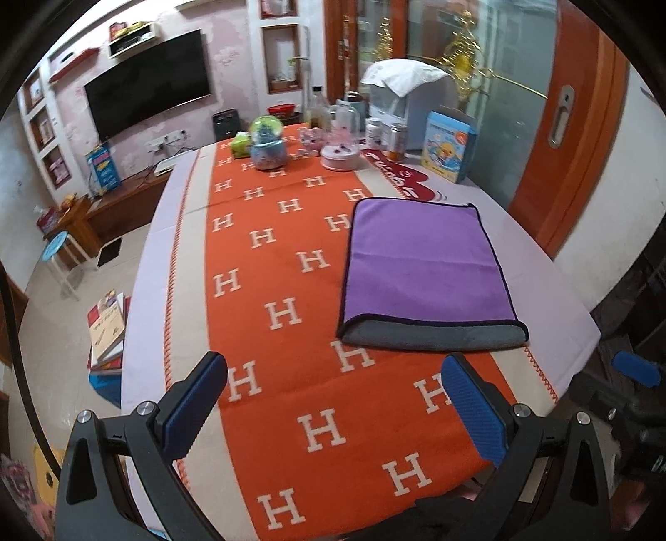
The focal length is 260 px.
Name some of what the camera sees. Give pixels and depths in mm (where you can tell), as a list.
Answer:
- purple towel (425, 262): 422 mm
- lilac tablecloth (554, 291)
- blue box (448, 146): 561 mm

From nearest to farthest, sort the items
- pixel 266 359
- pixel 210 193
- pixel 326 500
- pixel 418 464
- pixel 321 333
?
pixel 326 500 → pixel 418 464 → pixel 266 359 → pixel 321 333 → pixel 210 193

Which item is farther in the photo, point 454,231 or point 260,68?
point 260,68

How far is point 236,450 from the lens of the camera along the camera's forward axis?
0.246 m

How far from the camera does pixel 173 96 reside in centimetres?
136.9

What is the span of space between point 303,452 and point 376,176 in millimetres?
617

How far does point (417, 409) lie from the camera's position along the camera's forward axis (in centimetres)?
27.8

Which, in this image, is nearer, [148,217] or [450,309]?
[450,309]

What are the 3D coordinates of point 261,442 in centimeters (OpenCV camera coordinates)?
(-8.4, 19.4, 25.6)

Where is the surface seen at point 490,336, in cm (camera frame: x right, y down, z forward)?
(23.2, 8.0, 31.6)

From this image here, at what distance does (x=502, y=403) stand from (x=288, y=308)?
334mm

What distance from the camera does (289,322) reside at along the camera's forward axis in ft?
1.187

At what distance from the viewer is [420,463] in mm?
234

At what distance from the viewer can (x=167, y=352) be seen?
327 mm

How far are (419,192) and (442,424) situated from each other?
0.513 metres

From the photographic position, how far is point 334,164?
624 mm

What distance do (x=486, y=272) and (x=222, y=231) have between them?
528 mm

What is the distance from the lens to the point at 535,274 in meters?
0.409
